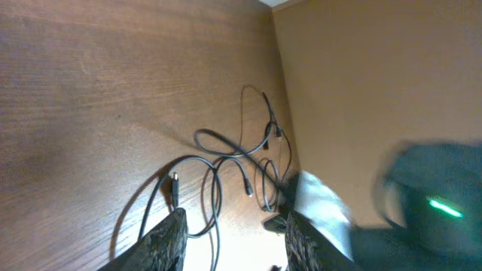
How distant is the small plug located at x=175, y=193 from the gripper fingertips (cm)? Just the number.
30.0
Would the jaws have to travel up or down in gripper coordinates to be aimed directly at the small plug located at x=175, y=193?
down
